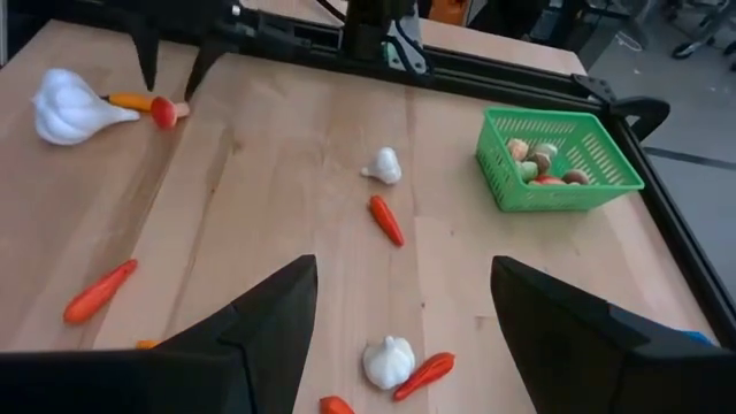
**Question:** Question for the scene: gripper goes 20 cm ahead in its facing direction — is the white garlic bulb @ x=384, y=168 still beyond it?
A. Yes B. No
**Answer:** A

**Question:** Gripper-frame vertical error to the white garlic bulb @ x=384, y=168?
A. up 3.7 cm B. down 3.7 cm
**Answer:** B

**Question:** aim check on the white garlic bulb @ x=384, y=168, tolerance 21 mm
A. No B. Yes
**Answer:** A

